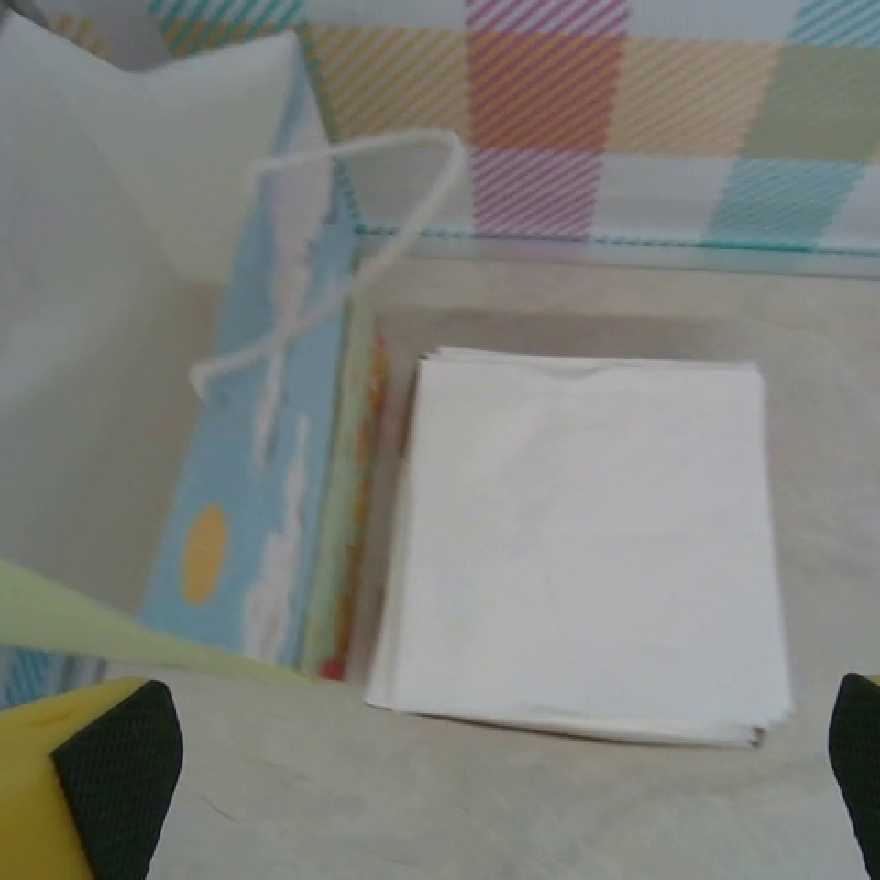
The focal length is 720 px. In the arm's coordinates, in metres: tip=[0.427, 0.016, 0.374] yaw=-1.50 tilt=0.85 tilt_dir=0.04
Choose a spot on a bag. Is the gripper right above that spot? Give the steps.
Bag: at (92, 209)
Spot straight below the gripper: (484, 739)
Gap right in the picture: about -0.166 m
Gap up in the picture: about 0.204 m
Picture right, in the arm's axes = (cos(yaw), sin(yaw)) = (cos(-1.50), sin(-1.50)) = (0.071, -0.997)
Picture up, in the arm's axes = (-sin(yaw), cos(yaw)) = (0.997, 0.071)
Move = gap right * picture right + gap up * picture up = -0.166 * (0.071, -0.997) + 0.204 * (0.997, 0.071) = (0.192, 0.180) m
Target = tip + move = (0.427, 0.016) + (0.192, 0.180) = (0.619, 0.196) m
Distance to move = sqrt(0.192^2 + 0.180^2) = 0.263 m
Lined up (within 0.02 m)? 0.263 >= 0.02, so no
